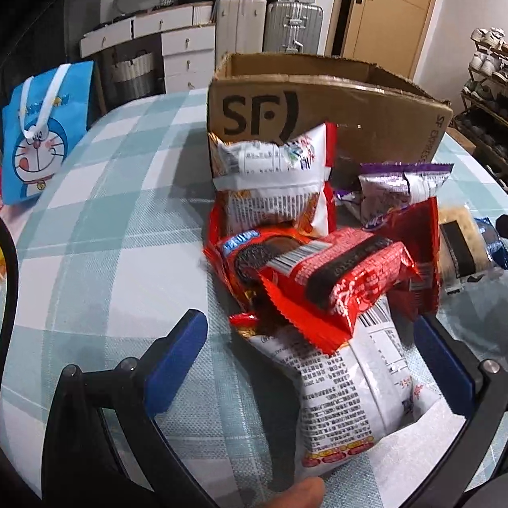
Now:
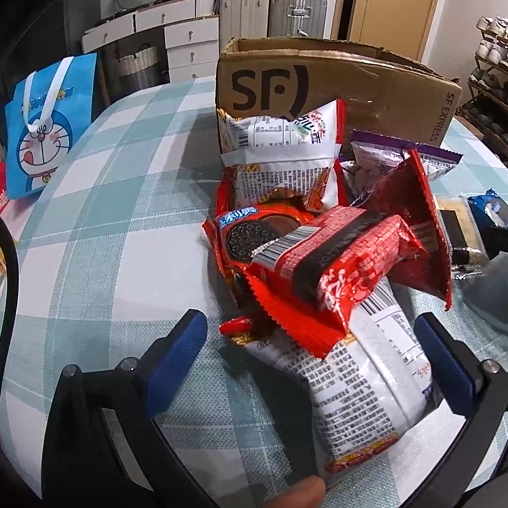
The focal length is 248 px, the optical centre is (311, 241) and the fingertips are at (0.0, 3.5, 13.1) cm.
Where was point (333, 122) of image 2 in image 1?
[323, 146]
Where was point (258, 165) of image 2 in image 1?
[249, 191]
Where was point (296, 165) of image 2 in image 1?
[285, 191]
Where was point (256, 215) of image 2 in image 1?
[259, 238]
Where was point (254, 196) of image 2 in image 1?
[245, 221]
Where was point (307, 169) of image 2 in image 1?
[296, 195]
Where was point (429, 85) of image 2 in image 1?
[419, 109]
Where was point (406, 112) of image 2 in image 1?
[395, 135]
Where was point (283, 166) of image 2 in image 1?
[273, 192]
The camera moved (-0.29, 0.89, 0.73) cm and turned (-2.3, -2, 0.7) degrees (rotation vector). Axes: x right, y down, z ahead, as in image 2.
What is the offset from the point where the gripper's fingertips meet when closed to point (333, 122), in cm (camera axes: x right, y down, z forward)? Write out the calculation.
In image 1: (323, 146)
Lens distortion: too large to triangulate
Depth by eye ≈ 14.8 cm
Right of the camera ≈ 1.5 cm
Down from the camera ≈ -7.8 cm
From the fingertips = (right, down, depth) - fingertips = (1.5, -7.8, 14.8) - (0.0, 3.5, 13.1) = (1.5, -11.3, 1.7) cm
Between the fingers? no
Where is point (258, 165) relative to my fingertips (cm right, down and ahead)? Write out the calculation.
In image 1: (249, 191)
Lens distortion: too large to triangulate
Depth by eye ≈ 14.5 cm
Right of the camera ≈ -3.2 cm
Down from the camera ≈ -4.7 cm
From the fingertips = (right, down, depth) - fingertips = (-3.2, -4.7, 14.5) - (0.0, 3.5, 13.1) = (-3.2, -8.2, 1.4) cm
Between the fingers? no
